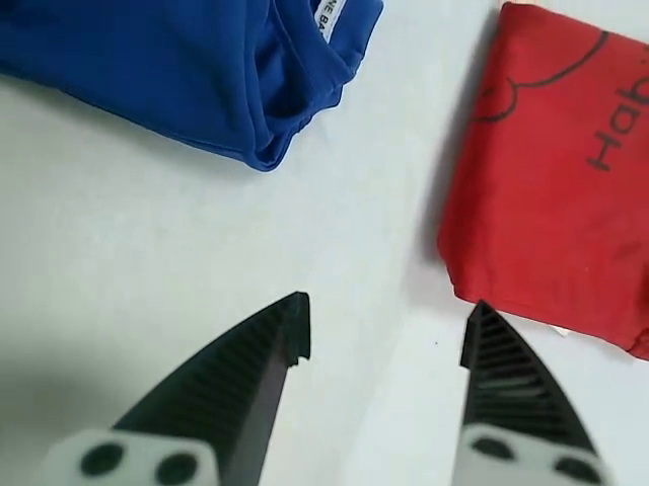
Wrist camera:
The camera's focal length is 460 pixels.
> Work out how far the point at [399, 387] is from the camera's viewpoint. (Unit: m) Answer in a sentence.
The point at [399, 387] has a depth from the camera of 0.240 m.
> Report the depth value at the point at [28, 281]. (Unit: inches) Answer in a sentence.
The distance from the camera to the point at [28, 281] is 8.2 in.
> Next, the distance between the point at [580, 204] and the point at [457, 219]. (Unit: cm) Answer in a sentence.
Between the point at [580, 204] and the point at [457, 219], the distance is 6.0 cm.
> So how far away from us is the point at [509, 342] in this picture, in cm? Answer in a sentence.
Seen from the camera, the point at [509, 342] lies at a depth of 10.8 cm.
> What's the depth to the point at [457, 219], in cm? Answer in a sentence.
Looking through the camera, the point at [457, 219] is about 21.7 cm away.
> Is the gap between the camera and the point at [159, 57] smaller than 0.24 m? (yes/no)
yes
